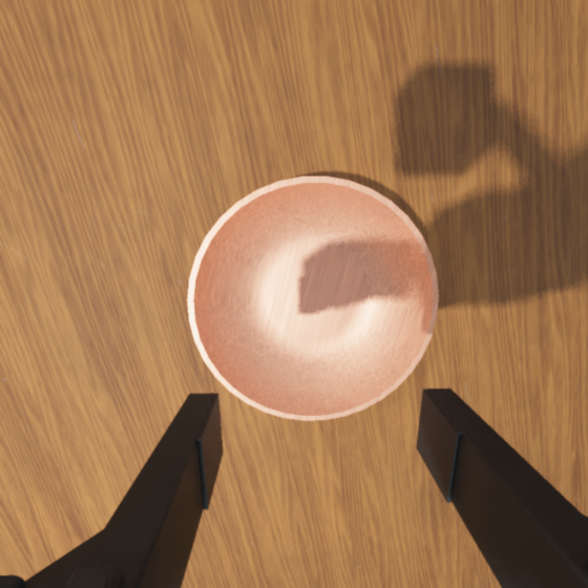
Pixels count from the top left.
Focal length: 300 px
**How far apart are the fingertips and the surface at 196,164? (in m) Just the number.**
0.156

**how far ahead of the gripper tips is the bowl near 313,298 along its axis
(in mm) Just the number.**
102

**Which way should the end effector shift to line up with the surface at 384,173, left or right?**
right

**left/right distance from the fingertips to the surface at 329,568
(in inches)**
0.9 right

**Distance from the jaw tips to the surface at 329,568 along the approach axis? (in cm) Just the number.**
9.5

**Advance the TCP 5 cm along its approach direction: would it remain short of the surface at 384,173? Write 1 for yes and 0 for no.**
1

